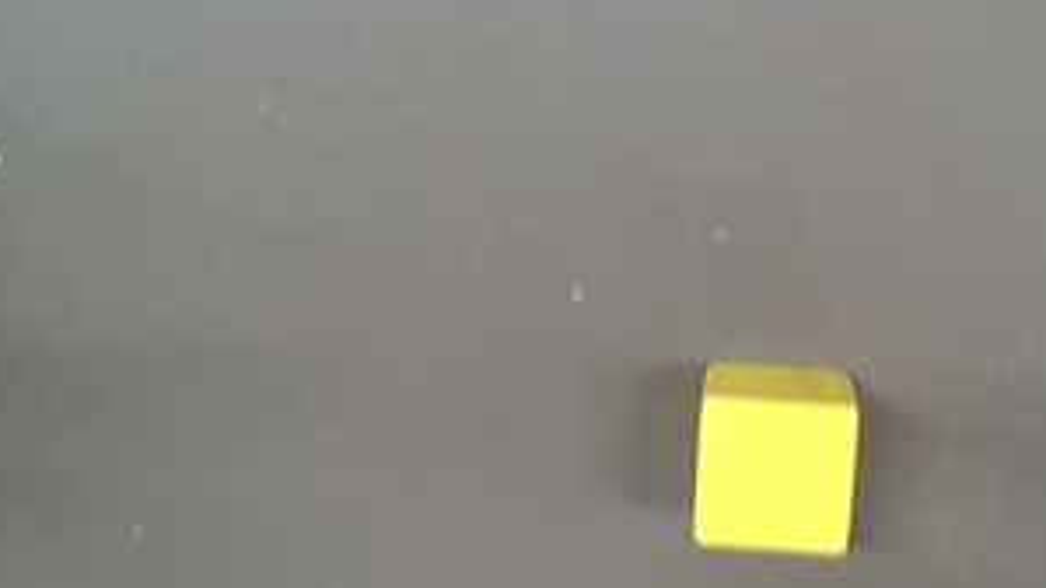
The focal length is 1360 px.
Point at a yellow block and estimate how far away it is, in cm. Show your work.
Location: (778, 428)
Opposite edges: (769, 552), (783, 367)
Apparent span = √((783 - 769)² + (552 - 367)²) = 186 px
Physical span ≈ 6.0 cm
Distance = focal length · physical span / apparent span = 1360 · 6.0 / 186 = 43.9 cm
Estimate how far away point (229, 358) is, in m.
0.491
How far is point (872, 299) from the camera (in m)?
0.464
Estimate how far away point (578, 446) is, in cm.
48.3
